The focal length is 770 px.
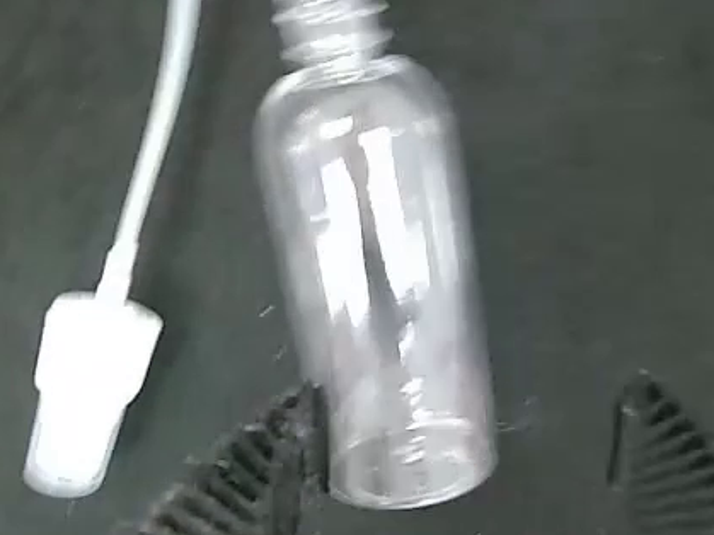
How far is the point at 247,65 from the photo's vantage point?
0.583 feet

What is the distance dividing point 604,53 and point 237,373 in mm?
119

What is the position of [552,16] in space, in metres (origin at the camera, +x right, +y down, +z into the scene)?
(0.047, -0.060, 0.187)

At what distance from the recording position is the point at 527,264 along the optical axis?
197 mm

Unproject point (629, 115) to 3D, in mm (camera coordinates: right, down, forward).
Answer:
(68, -38, 194)

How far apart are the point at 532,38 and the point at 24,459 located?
0.157 meters

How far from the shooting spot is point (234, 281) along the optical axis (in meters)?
0.186

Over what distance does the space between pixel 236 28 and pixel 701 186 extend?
0.123 m

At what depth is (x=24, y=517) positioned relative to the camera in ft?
0.623

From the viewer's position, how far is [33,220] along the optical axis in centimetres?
17.7

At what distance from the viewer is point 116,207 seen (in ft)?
0.587

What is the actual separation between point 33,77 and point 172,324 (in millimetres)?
61

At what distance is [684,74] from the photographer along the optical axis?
19.5 centimetres

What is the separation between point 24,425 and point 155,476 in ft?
0.107

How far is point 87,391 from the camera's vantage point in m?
0.173

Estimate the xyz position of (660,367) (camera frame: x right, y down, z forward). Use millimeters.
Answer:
(83, 27, 208)

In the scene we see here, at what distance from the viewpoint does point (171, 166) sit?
17.9cm

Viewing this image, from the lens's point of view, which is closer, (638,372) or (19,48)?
(19,48)

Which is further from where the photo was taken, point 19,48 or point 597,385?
point 597,385

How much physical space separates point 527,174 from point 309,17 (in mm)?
64
